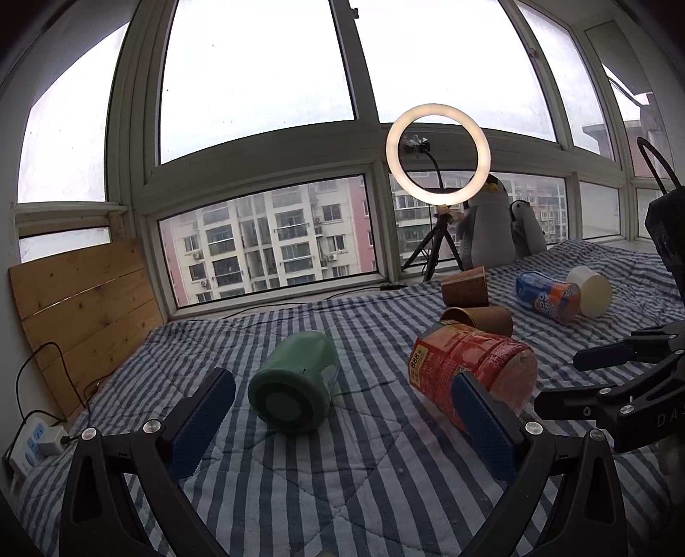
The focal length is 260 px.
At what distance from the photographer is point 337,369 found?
272 mm

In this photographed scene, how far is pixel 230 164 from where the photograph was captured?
23.01 inches

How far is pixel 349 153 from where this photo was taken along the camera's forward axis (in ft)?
2.019

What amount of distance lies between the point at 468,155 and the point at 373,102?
1.013 ft

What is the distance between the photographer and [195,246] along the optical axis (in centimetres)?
68.3

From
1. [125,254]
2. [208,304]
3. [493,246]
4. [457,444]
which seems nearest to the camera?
[457,444]

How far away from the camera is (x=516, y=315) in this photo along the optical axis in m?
0.371

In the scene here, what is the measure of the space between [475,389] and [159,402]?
1.211 feet

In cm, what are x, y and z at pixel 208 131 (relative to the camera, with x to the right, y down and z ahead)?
(-37.9, -45.2, 56.8)

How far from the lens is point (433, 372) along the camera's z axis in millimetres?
197

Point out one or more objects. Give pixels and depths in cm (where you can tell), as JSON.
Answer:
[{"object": "power strip", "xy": [32, 441]}, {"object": "orange-red cut bottle cup", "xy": [470, 366]}, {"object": "green flask", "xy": [295, 387], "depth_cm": 20.8}]

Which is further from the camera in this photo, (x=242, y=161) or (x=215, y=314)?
(x=215, y=314)

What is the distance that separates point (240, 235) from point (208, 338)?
0.335 metres

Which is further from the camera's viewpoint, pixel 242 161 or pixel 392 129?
pixel 242 161

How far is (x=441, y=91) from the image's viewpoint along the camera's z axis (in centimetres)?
62.9

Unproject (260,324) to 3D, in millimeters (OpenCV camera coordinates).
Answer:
(-169, 66, 514)

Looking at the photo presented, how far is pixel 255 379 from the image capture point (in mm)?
215

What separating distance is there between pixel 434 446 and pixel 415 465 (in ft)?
0.081
